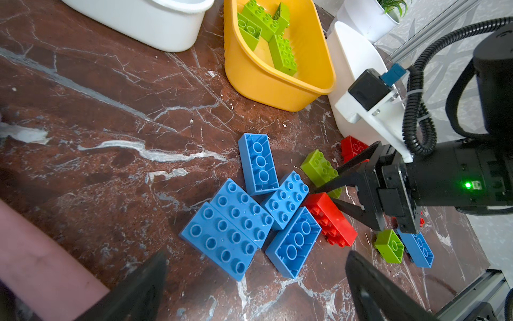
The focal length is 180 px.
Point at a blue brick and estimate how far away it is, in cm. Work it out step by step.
Location: (289, 249)
Endpoints: (277, 269), (311, 216)
Apparent size = sqrt((311 - 277)^2 + (269 - 216)^2) = 63 px
Actual size ≈ 6.8 cm
Distance from the camera = focal length * actual size / apparent size = 180 * 6.8 / 63 = 19.4 cm
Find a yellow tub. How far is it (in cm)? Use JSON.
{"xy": [262, 84], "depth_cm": 22.2}
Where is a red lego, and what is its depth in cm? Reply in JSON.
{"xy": [341, 234], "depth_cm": 21.5}
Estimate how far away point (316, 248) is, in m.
0.226
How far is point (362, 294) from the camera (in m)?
0.081
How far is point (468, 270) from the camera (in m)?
0.401
